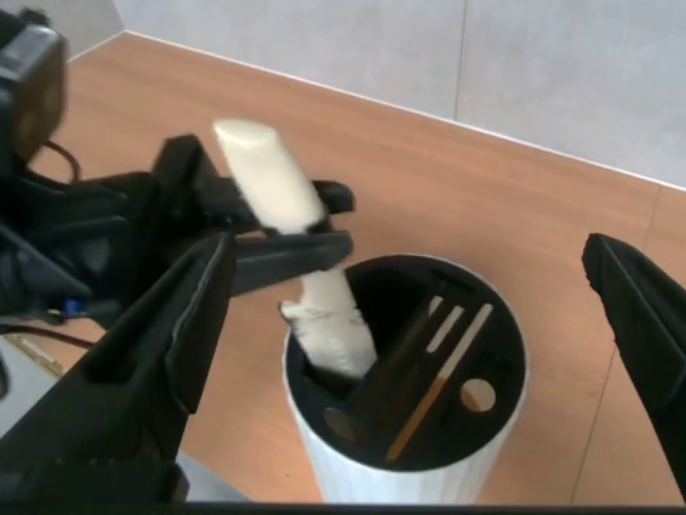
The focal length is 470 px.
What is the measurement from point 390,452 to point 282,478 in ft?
0.75

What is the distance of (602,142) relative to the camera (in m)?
0.61

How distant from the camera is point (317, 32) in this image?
760 mm

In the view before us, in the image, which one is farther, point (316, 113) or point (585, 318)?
point (316, 113)

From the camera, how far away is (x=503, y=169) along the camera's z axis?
27.41 inches

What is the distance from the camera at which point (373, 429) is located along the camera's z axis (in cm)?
26.9

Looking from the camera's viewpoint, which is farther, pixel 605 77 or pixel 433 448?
pixel 605 77

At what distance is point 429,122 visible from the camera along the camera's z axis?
2.531ft

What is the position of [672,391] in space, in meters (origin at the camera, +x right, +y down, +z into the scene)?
(0.065, 0.026, 0.087)

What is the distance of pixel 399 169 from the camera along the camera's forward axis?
2.395 ft

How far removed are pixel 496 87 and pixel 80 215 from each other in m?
0.59

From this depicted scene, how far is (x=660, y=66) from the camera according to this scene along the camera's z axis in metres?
0.51

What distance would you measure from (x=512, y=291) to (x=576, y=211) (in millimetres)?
174

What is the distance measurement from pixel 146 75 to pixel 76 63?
153 mm

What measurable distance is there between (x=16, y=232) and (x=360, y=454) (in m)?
0.21

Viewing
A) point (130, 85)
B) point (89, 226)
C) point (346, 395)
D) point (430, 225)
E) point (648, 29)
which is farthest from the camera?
point (130, 85)

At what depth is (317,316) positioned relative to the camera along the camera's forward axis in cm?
27.7

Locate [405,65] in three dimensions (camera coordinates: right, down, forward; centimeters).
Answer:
(9.6, -29.7, 71.2)

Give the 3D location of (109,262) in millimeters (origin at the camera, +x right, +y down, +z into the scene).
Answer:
(-112, 2, 233)

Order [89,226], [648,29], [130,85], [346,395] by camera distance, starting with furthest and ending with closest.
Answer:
1. [130,85]
2. [648,29]
3. [346,395]
4. [89,226]

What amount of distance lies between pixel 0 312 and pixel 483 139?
0.66 meters

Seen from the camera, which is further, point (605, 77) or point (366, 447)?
point (605, 77)

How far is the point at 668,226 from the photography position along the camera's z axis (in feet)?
1.88
